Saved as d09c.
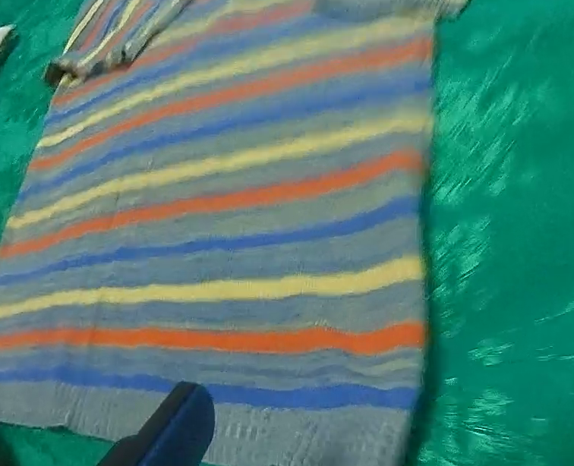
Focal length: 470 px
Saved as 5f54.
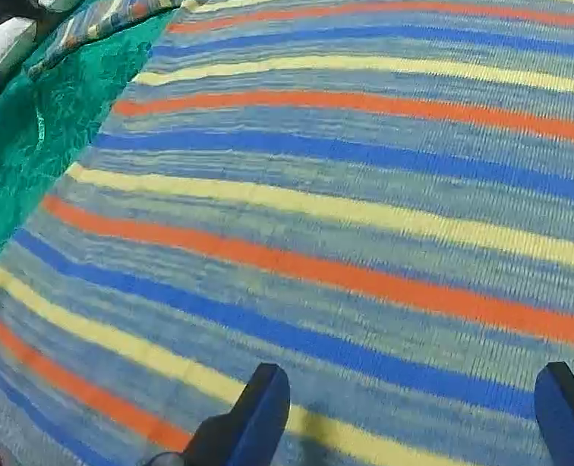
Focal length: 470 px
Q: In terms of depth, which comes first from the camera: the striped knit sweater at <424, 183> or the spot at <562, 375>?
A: It looks like the spot at <562, 375> is nearer.
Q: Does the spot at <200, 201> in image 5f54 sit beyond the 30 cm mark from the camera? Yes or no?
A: No
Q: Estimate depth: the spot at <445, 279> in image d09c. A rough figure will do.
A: 18 cm, roughly.
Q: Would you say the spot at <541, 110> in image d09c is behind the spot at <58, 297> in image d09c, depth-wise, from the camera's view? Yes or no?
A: No
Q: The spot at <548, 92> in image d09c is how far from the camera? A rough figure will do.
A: Roughly 20 cm.
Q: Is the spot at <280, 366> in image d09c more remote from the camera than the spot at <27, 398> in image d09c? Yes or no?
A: No
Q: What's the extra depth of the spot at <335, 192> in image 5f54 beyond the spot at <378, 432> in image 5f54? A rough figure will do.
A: Roughly 5 cm.
